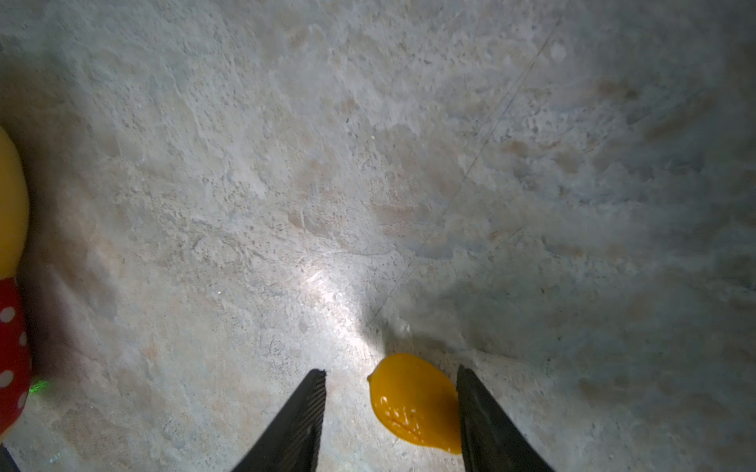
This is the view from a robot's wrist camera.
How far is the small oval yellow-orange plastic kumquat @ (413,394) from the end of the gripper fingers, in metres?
approximately 0.010 m
